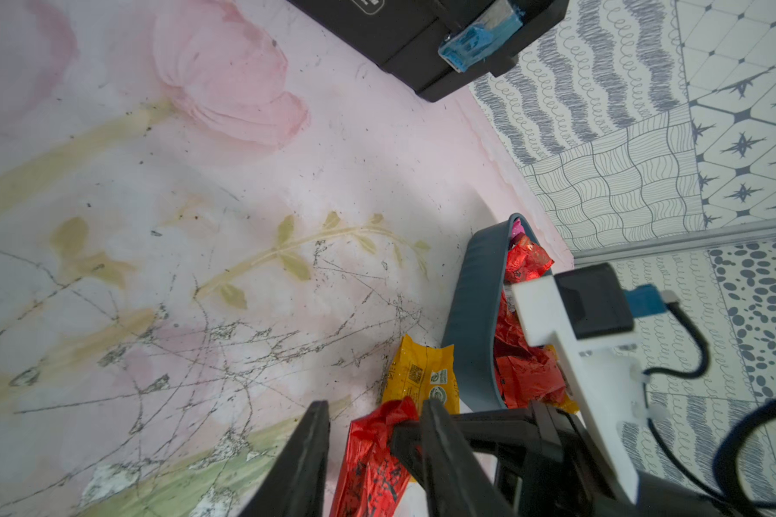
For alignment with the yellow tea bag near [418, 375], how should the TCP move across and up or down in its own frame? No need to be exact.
4 cm right / 11 cm down.
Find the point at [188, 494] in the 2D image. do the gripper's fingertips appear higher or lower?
Higher.
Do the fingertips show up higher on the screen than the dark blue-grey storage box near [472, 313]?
No.
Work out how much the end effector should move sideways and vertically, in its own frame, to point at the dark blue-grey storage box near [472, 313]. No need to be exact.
10 cm right / 11 cm down.
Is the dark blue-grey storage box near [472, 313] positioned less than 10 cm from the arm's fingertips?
No.
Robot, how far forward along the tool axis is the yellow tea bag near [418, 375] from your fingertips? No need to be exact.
12 cm.
